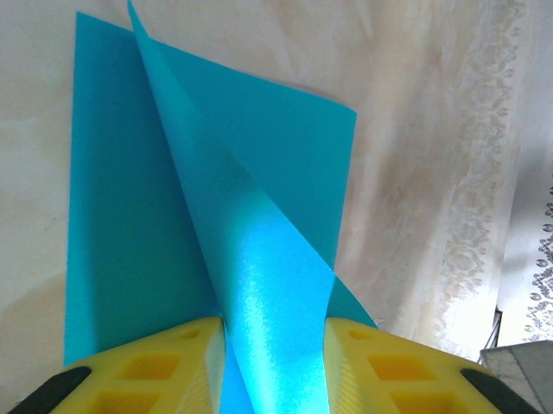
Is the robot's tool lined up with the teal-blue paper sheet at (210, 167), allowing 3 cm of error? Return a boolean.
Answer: False
